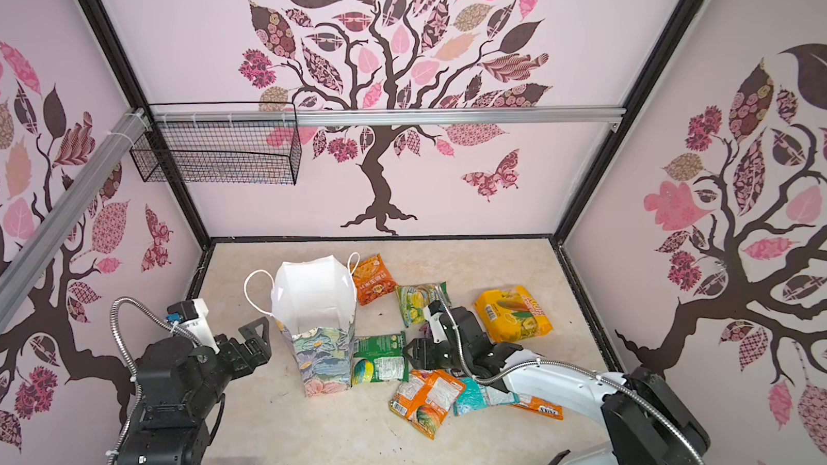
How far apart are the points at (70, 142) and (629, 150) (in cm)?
127.7
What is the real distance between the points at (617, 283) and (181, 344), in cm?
119.6
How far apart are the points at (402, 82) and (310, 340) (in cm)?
64.3
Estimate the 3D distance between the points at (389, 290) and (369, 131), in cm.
44.1
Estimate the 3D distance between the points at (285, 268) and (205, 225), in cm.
54.5
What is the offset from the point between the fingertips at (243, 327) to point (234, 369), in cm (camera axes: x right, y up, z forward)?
1.5, -5.2, -8.7
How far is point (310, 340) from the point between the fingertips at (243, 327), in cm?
13.1
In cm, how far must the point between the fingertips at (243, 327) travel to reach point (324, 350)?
18.1
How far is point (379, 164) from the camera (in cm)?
108.4
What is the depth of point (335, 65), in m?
0.865
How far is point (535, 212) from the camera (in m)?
1.239
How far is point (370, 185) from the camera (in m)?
1.138
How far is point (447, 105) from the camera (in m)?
0.949
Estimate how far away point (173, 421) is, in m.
0.461
